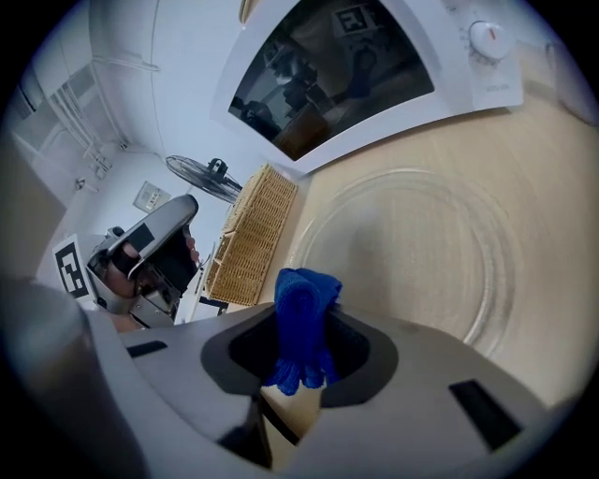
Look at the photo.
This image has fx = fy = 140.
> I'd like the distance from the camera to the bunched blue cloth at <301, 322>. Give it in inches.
Approximately 3.5 inches.
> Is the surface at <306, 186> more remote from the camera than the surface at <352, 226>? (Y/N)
Y
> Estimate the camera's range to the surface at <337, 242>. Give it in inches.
7.1 inches or so.
